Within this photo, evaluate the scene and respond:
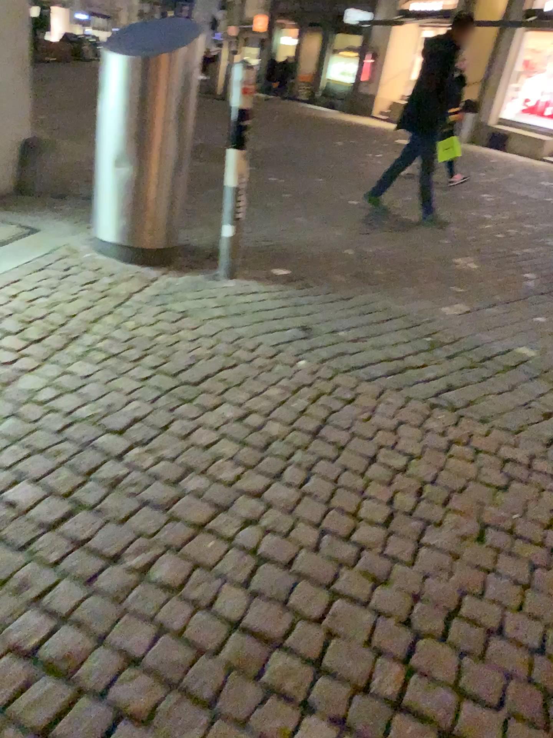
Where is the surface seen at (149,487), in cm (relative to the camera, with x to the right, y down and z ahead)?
(-39, 39, 188)

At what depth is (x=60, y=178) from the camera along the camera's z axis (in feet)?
14.8

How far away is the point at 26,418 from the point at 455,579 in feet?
4.81

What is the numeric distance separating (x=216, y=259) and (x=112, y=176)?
792 mm

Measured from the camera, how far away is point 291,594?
5.25 ft

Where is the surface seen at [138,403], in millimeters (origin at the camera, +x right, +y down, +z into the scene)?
(-509, 158, 2277)

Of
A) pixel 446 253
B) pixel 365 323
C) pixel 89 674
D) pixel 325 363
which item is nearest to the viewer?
pixel 89 674

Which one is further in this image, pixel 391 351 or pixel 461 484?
pixel 391 351

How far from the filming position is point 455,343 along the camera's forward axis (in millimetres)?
3330

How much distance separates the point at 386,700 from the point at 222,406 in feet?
4.05

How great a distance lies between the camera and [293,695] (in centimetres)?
135

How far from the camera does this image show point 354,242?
489 centimetres

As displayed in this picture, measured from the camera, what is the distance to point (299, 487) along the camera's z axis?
2.00 m

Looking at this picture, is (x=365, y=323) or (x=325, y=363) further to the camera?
(x=365, y=323)

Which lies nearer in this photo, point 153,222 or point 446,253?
point 153,222

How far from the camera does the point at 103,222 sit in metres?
3.38

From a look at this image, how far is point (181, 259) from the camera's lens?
3.79 meters

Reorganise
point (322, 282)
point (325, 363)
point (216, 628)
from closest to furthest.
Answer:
point (216, 628) → point (325, 363) → point (322, 282)

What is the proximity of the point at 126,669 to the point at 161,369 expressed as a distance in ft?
4.46

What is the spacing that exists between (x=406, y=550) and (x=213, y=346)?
4.42 feet

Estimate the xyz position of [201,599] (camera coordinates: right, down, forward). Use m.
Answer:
(-0.19, 0.60, 1.54)

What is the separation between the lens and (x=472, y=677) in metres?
1.45

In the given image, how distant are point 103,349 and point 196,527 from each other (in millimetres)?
1117
